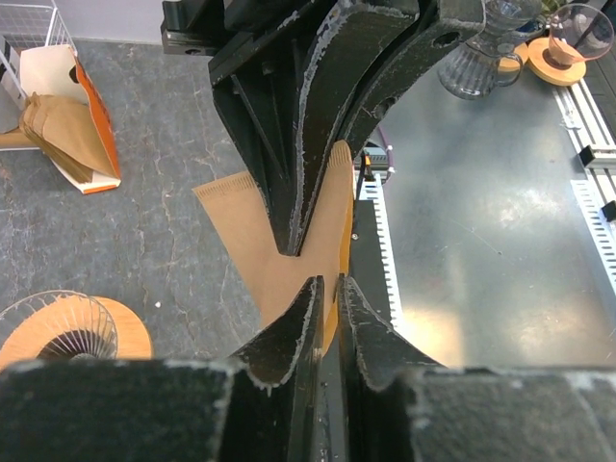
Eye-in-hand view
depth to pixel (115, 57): 708 mm
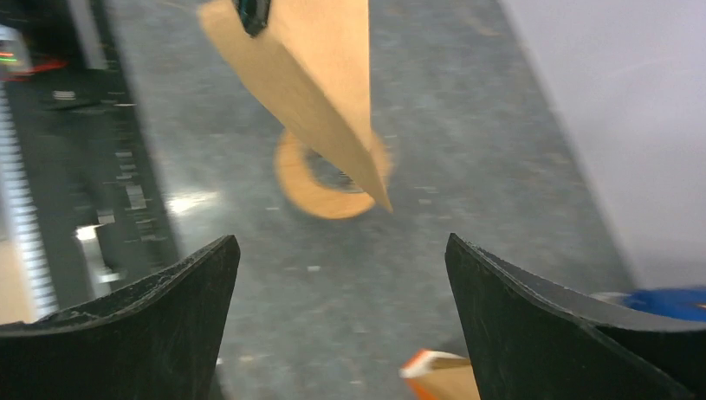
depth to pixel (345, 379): 480 mm
